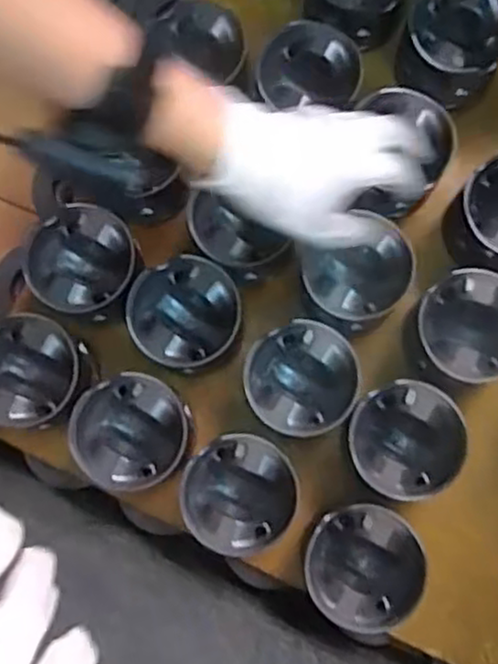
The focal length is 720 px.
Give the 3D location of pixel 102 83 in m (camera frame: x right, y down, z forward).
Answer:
(-0.076, -0.130, 0.370)

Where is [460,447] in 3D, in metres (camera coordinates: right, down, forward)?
(0.162, 0.088, 0.549)

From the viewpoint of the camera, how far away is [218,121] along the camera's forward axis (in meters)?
0.395

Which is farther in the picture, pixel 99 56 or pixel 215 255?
pixel 215 255

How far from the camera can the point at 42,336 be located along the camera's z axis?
566 millimetres

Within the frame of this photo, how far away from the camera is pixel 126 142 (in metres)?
0.406

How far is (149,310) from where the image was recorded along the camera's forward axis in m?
0.593

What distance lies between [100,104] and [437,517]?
1.343 feet

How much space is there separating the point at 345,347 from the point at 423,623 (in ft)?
0.763

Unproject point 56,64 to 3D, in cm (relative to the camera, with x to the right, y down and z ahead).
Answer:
(-9.8, -13.6, 35.9)

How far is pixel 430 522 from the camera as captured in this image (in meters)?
0.580

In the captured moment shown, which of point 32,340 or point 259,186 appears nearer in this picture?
point 259,186

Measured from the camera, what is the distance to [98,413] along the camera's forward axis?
57.8 cm

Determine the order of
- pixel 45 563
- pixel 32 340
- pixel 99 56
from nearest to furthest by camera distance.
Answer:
pixel 45 563
pixel 99 56
pixel 32 340

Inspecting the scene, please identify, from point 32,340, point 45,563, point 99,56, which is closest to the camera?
point 45,563

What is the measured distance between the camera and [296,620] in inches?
22.88

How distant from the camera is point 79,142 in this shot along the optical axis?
1.328ft

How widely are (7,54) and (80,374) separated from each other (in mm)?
283

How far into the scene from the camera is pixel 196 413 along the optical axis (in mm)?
624

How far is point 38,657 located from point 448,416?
38.9 centimetres

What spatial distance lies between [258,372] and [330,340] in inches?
2.70

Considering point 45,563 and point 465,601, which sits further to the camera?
point 465,601

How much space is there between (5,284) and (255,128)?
1.057ft
